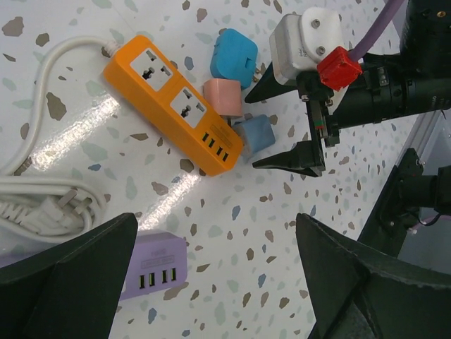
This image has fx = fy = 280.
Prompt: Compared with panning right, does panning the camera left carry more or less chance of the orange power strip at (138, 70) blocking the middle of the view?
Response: more

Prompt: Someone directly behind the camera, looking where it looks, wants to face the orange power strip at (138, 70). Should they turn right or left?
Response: left

